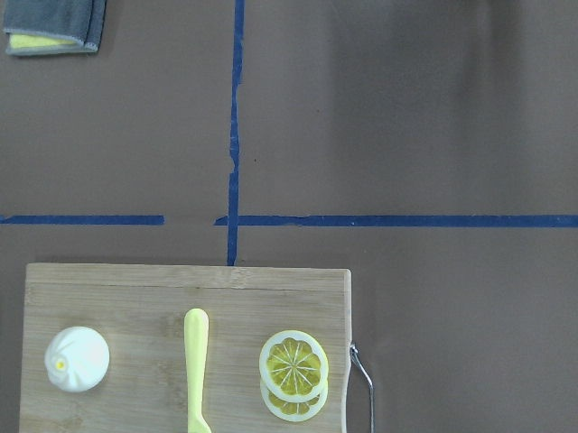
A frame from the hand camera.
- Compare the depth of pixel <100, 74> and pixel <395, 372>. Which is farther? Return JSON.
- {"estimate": "pixel <100, 74>"}
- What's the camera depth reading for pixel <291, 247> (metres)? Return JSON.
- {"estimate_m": 0.382}
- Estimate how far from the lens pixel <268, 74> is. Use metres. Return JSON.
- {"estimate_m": 0.398}
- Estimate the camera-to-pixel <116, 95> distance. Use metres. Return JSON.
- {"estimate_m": 0.435}
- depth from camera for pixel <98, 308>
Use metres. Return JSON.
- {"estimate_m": 0.405}
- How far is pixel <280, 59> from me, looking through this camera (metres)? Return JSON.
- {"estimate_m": 0.396}
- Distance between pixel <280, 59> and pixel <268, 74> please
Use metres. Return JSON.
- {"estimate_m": 0.018}
